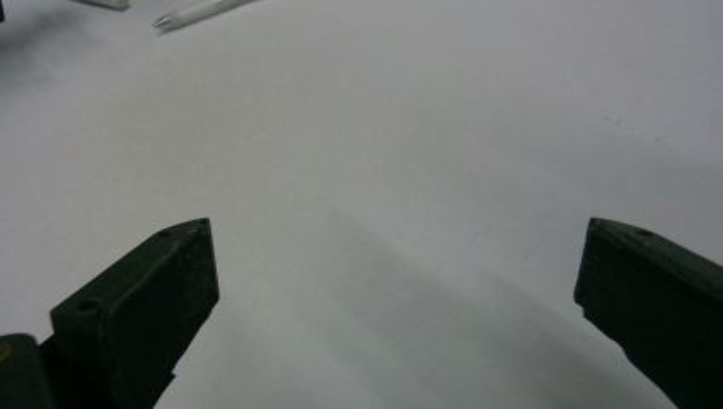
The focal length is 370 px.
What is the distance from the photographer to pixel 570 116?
0.162 m

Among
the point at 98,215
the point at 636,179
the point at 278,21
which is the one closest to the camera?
the point at 636,179

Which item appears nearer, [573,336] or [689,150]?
[573,336]

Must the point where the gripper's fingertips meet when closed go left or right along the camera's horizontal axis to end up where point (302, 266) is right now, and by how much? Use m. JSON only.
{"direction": "left", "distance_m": 0.032}

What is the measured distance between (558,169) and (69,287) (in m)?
0.219

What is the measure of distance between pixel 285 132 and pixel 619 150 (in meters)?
0.152

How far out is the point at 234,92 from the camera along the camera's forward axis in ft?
0.741

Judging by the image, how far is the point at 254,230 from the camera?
16.3 cm

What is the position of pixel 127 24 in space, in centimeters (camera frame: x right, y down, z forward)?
(-20.2, -15.5, 31.8)

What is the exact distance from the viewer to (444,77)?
0.634 feet

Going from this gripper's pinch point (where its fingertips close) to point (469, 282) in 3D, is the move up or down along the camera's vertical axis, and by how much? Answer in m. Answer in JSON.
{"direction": "down", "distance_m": 0.021}

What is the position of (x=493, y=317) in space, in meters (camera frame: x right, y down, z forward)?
(0.044, 0.038, 0.122)

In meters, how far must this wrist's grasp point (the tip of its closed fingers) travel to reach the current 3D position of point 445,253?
0.037

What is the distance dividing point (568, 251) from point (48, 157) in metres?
0.290

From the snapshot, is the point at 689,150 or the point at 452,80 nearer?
the point at 689,150

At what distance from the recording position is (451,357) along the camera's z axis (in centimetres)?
11.8

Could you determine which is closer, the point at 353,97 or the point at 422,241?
the point at 422,241

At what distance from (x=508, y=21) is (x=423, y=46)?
0.050m

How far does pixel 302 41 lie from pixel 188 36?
10.4 centimetres

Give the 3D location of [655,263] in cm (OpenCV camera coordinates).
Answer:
(5.4, 1.1, 6.8)

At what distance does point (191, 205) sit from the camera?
18.0 centimetres

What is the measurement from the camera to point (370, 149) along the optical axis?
176 millimetres

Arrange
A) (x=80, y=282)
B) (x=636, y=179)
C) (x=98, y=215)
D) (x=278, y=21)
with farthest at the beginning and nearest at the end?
(x=278, y=21) → (x=98, y=215) → (x=80, y=282) → (x=636, y=179)

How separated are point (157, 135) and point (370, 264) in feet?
0.521

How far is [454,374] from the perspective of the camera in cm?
11.5

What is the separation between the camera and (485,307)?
12.5 cm

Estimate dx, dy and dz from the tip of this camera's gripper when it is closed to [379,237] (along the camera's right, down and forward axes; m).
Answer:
(-0.001, 0.007, 0.036)
